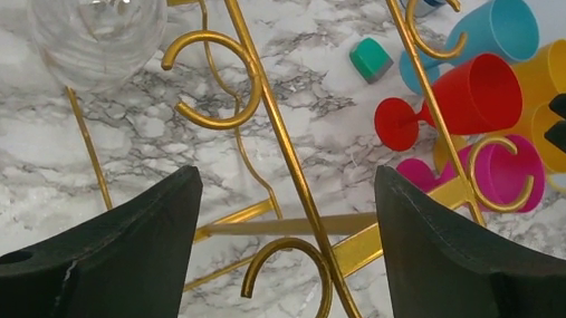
[request] How far laterally do the gripper fingers have to travel to be aligned with the marble at (21, 185) in metres? Reply in plain English.
[reply] Seen from the wrist camera, the marble at (21, 185) is offset from the fingertips by 0.25m to the left.
[request] From the tips of the fingers, how far forward along the approach axis is the marble at (21, 185) in metres? Reply in plain English.
[reply] Counting only the direction the gripper points, the marble at (21, 185) is ahead of the jaw tips by 0.13m.
